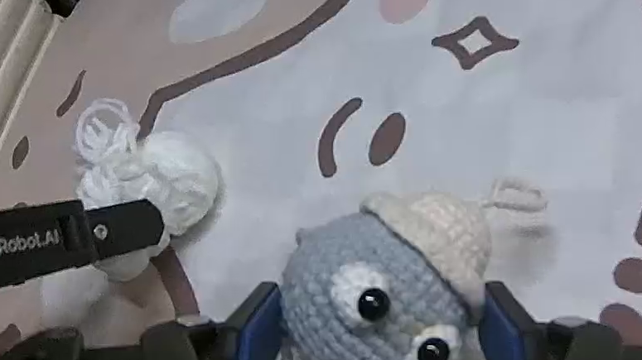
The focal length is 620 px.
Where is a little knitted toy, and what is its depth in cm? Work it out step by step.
Position in the image: (383, 285)
Edges: (283, 278), (477, 321)
Size in pixels = sqrt((477 - 283)^2 + (321 - 278)^2) = 199 px
Real size: about 4.2 cm
Depth = focal length * real size / size in pixels = 620 * 4.2 / 199 = 13.1 cm
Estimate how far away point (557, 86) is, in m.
0.23
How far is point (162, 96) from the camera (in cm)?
30.8
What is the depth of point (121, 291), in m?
0.25
